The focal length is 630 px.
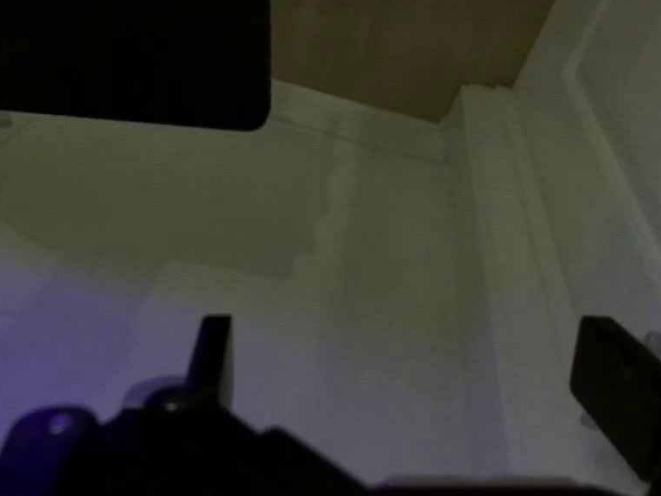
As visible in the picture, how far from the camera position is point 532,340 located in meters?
0.791

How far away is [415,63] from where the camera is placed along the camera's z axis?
1521 mm

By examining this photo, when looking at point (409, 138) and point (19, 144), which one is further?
point (409, 138)

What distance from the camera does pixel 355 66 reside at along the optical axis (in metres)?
1.539

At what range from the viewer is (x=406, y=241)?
1.118m

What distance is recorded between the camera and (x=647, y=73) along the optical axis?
88.6cm

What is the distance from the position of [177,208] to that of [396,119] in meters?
0.705

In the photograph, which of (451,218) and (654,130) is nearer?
(654,130)

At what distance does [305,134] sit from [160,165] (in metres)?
0.363

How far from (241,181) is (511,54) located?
734 millimetres

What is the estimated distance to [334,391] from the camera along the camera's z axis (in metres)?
0.795

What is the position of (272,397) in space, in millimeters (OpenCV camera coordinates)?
(-71, 183, 765)

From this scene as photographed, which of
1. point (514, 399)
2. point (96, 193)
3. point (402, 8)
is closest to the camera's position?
point (514, 399)

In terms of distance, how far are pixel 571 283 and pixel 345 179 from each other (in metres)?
0.488

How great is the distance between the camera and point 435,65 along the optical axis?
4.984 ft

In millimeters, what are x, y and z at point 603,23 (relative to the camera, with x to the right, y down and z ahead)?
(445, -367, 1090)

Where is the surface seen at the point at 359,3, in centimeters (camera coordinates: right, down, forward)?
(6.2, -55.1, 145.7)

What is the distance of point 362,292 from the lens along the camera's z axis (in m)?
0.974

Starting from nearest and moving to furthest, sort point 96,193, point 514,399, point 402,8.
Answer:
point 514,399 → point 96,193 → point 402,8

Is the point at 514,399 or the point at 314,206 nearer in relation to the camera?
the point at 514,399

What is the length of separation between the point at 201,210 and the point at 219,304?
0.225 m

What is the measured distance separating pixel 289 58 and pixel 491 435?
1.110 meters

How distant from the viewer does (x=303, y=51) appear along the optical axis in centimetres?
153.6
